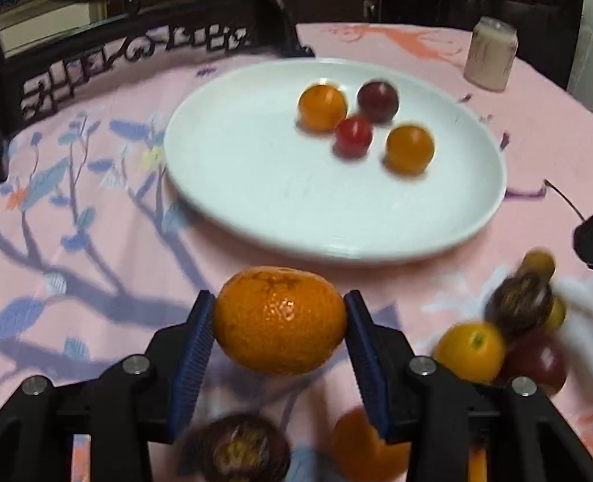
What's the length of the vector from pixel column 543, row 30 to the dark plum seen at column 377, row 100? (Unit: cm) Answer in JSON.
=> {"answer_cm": 174.9}
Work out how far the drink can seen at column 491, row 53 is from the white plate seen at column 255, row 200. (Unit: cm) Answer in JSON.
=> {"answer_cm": 37.0}
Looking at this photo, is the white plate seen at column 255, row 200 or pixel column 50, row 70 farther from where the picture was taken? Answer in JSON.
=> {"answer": "pixel column 50, row 70"}
